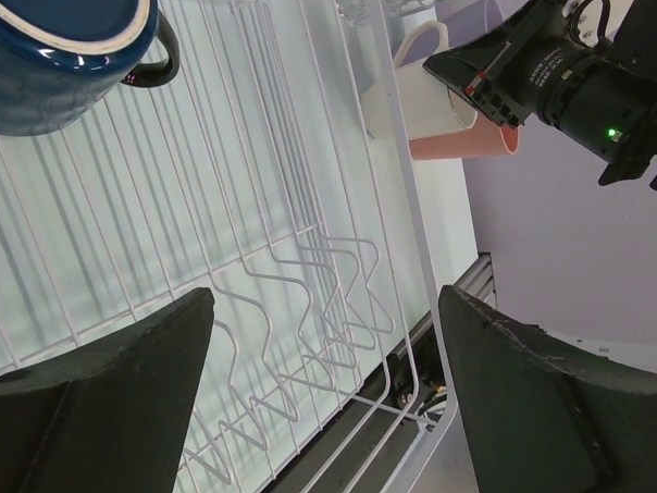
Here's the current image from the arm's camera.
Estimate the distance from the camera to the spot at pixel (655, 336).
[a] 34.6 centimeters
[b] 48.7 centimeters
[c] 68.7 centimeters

c

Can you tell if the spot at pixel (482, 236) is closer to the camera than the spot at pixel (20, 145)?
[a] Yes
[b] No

b

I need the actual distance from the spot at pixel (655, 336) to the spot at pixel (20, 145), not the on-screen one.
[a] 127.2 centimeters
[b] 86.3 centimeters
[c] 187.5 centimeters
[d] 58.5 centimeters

b

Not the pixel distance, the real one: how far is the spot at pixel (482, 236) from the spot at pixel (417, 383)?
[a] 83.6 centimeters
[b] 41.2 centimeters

b

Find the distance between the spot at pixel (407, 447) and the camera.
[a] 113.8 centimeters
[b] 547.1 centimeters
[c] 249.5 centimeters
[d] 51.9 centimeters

d

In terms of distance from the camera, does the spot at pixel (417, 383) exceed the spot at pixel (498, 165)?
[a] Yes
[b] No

b

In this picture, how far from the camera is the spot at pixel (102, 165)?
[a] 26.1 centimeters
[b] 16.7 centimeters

a

